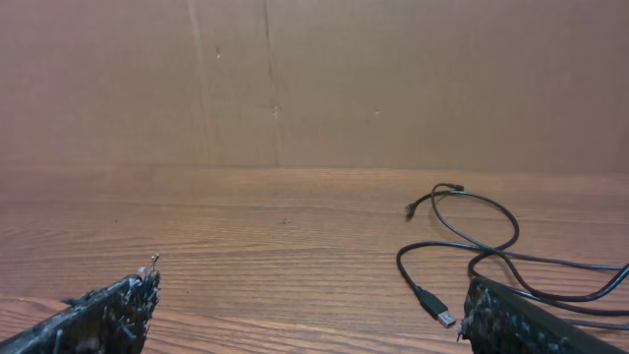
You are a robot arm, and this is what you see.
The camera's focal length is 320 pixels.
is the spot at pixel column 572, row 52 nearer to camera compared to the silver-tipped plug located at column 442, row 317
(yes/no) no
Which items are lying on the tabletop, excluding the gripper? Black cabling with small connectors, including a USB plug, is lying on the tabletop.
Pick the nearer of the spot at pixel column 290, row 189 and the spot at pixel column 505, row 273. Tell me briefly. Should be the spot at pixel column 505, row 273.
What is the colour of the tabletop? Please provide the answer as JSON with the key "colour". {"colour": "brown"}
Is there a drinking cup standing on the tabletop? No, there is not.
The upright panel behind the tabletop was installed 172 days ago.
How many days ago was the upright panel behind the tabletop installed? 172 days ago
